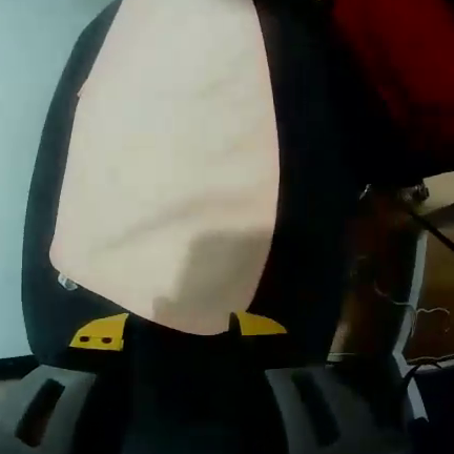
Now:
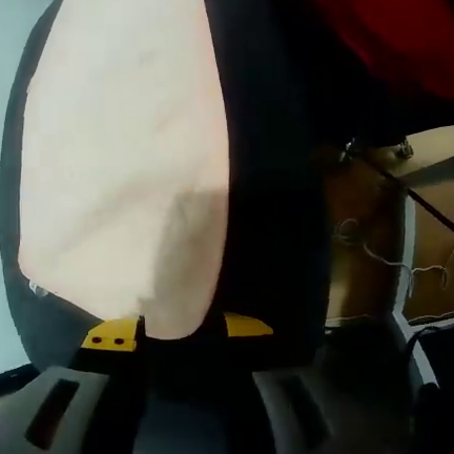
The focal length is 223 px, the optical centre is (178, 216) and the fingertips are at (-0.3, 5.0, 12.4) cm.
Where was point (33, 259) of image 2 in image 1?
[69, 255]
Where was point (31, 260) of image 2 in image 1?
[66, 255]
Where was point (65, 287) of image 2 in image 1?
[97, 282]
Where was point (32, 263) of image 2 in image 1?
[66, 258]
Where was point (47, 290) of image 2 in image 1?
[78, 284]
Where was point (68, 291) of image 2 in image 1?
[100, 286]
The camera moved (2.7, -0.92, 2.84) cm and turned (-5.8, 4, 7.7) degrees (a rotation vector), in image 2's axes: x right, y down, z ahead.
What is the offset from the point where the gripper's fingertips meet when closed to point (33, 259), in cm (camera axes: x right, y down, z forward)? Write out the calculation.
Match in image 1: (69, 255)
Lens distortion: too large to triangulate
Estimated depth ≈ 25.3 cm
Right of the camera ≈ -19.8 cm
Down from the camera ≈ 5.8 cm
Offset = (right, down, depth) − fingertips = (-19.8, 5.8, 25.3) − (-0.3, 5.0, 12.4) = (-19.5, 0.8, 12.9) cm
Between the fingers? no
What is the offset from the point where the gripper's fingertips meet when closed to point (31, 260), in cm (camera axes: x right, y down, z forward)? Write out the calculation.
Match in image 1: (66, 255)
Lens distortion: too large to triangulate
Estimated depth ≈ 25.7 cm
Right of the camera ≈ -20.5 cm
Down from the camera ≈ 6.0 cm
Offset = (right, down, depth) − fingertips = (-20.5, 6.0, 25.7) − (-0.3, 5.0, 12.4) = (-20.2, 1.0, 13.3) cm
Between the fingers? no
